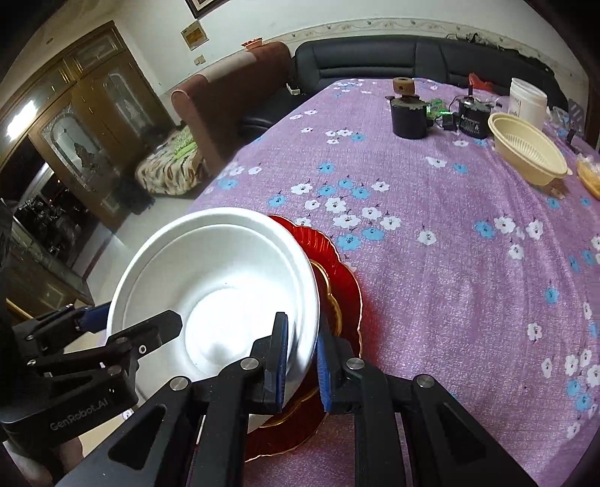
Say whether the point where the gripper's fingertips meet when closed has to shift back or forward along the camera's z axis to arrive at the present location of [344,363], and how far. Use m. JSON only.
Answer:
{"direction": "back", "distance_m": 0.048}

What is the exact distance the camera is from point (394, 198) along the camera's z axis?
231 mm

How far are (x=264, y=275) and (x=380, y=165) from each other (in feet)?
0.710

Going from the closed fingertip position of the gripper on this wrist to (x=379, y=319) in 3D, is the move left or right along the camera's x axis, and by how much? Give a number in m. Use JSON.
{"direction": "right", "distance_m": 0.064}

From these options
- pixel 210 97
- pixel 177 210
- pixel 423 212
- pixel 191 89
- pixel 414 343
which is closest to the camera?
pixel 414 343

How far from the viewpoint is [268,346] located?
93 millimetres

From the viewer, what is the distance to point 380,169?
0.862ft

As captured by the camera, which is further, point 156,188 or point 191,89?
point 156,188

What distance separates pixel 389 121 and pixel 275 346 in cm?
40.0

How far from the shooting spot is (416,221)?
0.207 meters

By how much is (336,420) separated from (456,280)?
0.150 metres

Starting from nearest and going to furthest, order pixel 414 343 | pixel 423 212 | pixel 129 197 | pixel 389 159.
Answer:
pixel 414 343, pixel 423 212, pixel 389 159, pixel 129 197

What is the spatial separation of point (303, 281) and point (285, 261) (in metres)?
0.023

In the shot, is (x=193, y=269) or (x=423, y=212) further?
(x=423, y=212)

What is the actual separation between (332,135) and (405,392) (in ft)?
1.211

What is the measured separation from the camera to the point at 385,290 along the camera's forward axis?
180 mm

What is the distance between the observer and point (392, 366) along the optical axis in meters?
0.148

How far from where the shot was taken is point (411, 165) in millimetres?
251

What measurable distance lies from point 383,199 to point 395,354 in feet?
0.532

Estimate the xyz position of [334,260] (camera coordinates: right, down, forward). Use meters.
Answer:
(0.027, 0.001, 0.162)

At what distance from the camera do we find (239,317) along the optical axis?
6.18 inches

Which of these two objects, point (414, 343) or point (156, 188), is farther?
point (156, 188)

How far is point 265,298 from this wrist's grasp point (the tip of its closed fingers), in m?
0.034

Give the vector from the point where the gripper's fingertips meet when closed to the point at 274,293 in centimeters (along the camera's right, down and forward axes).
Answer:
(-1.5, -1.4, 2.0)

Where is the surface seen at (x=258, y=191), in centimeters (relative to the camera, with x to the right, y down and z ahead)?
(-5.2, -9.2, 30.3)

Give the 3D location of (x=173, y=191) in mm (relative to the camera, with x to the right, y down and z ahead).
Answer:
(-1132, -617, 1833)

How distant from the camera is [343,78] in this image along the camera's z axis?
1.074 m
